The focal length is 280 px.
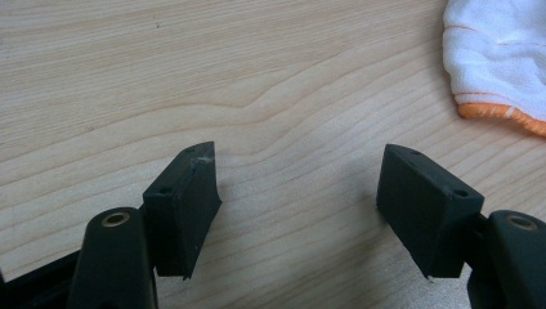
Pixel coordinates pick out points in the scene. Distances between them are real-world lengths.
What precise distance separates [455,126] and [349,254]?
0.076 meters

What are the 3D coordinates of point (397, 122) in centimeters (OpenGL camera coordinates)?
(5.5, 1.4, -12.4)

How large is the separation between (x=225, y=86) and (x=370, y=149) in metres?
0.072

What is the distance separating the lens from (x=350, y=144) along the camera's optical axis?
0.389 feet

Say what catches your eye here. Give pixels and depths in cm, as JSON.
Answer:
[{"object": "cloth", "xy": [500, 58], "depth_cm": 12.5}]

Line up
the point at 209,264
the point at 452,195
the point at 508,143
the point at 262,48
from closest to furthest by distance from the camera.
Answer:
the point at 452,195 → the point at 209,264 → the point at 508,143 → the point at 262,48

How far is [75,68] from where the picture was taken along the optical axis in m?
0.139

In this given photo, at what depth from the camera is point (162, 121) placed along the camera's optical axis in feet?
0.406

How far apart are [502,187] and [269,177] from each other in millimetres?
92

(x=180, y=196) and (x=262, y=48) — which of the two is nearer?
(x=180, y=196)

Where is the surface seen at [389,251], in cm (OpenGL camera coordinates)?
(4.1, -3.4, -9.7)

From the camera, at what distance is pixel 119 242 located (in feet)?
0.186

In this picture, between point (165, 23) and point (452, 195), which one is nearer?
point (452, 195)

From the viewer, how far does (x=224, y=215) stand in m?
0.104

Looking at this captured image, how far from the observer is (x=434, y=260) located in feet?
0.222

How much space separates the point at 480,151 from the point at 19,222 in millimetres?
185

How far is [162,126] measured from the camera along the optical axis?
12.3 centimetres

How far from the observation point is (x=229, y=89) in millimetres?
133
